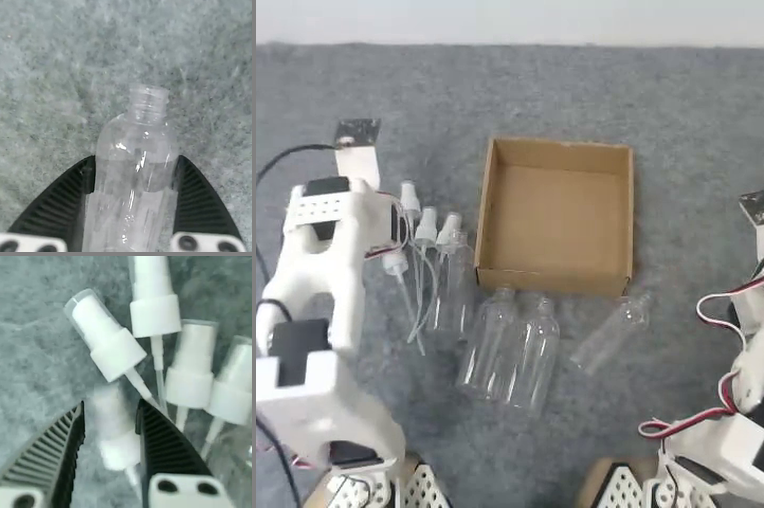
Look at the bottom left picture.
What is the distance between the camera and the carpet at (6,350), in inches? 5.3 in
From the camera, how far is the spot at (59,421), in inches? 4.4 in
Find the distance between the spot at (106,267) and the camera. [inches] 5.2 in
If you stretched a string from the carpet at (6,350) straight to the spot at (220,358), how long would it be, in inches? 5.0 in
